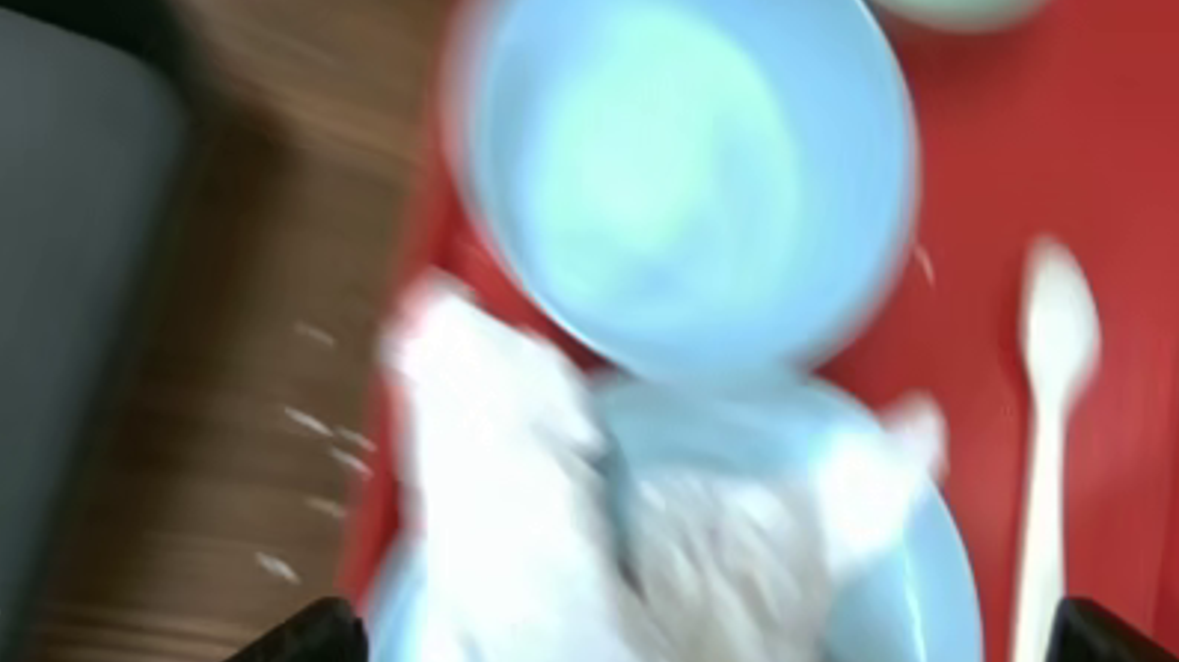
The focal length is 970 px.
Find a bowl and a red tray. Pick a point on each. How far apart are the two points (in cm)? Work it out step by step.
Bowl: pixel (684, 99), depth ≈ 27.9 cm
Red tray: pixel (1085, 108), depth ≈ 34.9 cm
Gap across the image ≈ 14.4 cm
Depth gap = 34.9 − 27.9 = 7.0 cm
Distance = √(gap across the image² + depth gap²) = √(14.4² + 7.0²) = 16.0 cm
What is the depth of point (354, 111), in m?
0.25
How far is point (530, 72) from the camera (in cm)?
25.8
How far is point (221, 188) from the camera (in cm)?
23.1
